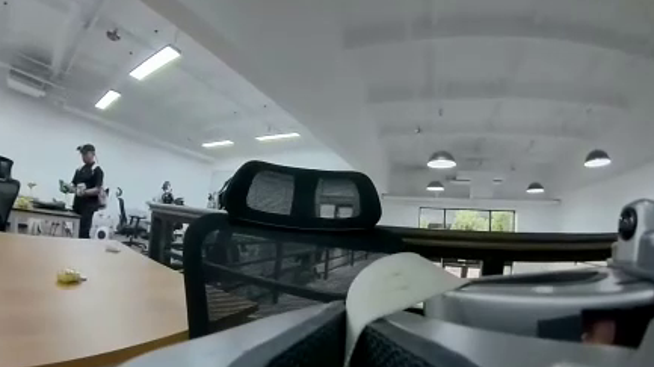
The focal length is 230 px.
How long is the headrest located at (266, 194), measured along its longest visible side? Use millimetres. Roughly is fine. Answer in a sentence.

The estimated length of the headrest located at (266, 194) is 351 mm.

